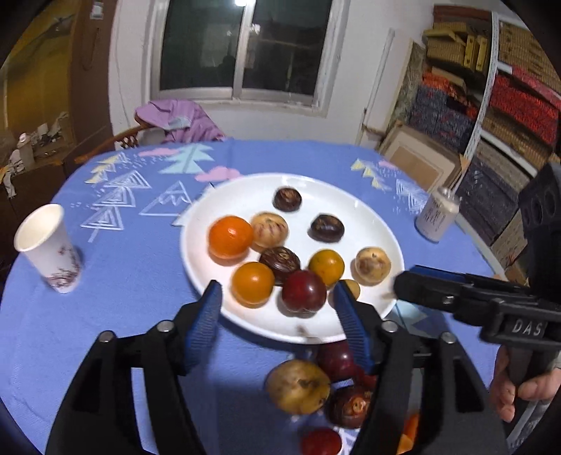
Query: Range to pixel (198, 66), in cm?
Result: 98.2 cm or so.
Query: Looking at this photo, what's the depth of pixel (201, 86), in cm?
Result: 108.3 cm from the camera.
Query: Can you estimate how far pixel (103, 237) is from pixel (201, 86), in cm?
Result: Around 128.6 cm.
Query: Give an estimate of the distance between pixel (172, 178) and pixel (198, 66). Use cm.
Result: Roughly 116.7 cm in a straight line.
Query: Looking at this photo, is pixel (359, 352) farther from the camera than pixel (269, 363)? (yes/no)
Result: No
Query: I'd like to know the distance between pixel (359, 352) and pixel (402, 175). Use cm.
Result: 58.2 cm
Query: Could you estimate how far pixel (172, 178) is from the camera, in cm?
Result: I'd estimate 34.4 cm.
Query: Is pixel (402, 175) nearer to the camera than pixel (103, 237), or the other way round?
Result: Closer: pixel (103, 237)
